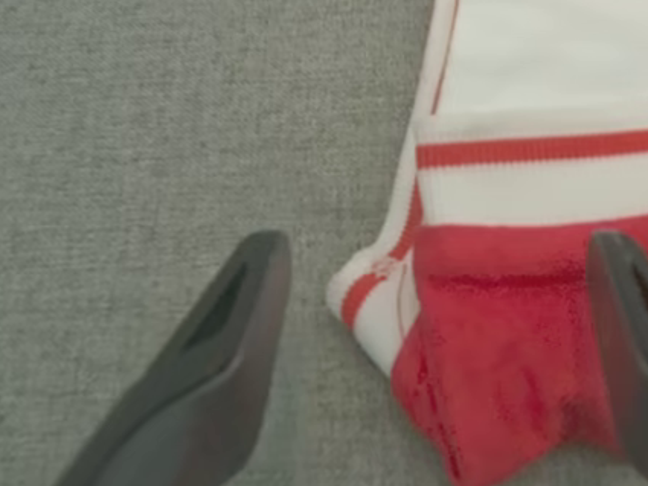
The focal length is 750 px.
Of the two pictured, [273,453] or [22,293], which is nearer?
[273,453]

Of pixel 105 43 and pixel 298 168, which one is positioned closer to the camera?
pixel 298 168

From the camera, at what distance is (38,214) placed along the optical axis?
0.151m

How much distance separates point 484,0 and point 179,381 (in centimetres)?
10.5

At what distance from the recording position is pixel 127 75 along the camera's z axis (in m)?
0.168

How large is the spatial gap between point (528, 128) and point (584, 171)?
1.2 centimetres

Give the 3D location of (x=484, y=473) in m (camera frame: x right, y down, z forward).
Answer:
(0.024, 0.035, 0.112)

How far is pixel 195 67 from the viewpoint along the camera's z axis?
16.6cm

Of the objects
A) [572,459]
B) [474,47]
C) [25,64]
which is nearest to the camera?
[572,459]

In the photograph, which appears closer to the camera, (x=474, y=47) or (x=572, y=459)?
(x=572, y=459)

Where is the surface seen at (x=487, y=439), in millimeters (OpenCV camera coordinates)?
(25, 30, 113)

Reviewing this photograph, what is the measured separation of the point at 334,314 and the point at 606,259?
0.053 metres

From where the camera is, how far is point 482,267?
4.48 inches

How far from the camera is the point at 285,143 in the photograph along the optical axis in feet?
0.497

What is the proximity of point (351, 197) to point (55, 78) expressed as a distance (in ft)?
0.245

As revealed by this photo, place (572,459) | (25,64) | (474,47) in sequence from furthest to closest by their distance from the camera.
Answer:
1. (25,64)
2. (474,47)
3. (572,459)

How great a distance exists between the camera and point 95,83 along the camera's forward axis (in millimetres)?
167

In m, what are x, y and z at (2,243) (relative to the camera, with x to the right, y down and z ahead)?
(-0.061, 0.000, 0.149)

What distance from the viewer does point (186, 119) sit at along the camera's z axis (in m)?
0.158

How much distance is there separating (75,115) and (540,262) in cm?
10.4

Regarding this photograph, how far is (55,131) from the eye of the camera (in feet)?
0.530

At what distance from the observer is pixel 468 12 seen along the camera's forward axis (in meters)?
0.147

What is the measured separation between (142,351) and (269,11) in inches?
3.30
